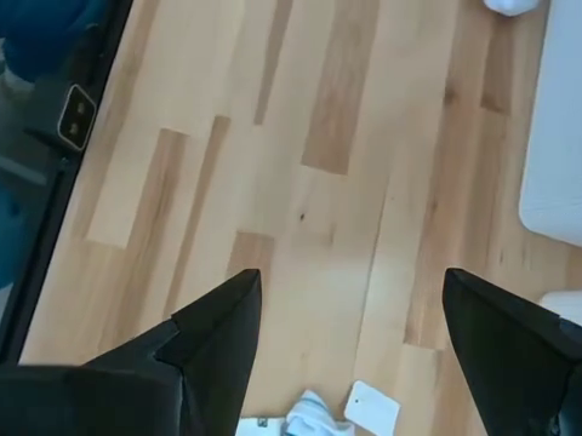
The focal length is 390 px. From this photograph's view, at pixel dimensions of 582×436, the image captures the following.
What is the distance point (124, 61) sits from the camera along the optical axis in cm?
37.5

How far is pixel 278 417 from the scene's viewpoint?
0.35 m

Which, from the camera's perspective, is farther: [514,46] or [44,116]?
[514,46]

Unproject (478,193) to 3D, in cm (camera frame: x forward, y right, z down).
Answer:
(40.6, 20.0, -2.7)

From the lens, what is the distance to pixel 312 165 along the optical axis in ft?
1.27

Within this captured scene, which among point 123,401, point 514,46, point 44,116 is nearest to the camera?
point 123,401

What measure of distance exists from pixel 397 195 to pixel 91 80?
12.00 inches

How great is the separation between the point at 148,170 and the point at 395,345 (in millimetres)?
286

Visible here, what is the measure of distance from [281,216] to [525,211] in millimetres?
253

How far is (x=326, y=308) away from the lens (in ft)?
1.21

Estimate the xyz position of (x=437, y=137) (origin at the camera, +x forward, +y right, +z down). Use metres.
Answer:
(0.408, 0.156, -0.086)

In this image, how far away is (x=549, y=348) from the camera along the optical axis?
2.40 inches

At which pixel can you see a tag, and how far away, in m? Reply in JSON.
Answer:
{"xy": [369, 406], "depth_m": 0.359}

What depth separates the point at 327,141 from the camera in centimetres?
39.2

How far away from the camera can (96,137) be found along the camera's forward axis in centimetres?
36.1

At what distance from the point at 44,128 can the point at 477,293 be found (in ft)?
1.09

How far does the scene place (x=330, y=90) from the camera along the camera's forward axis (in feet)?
1.31
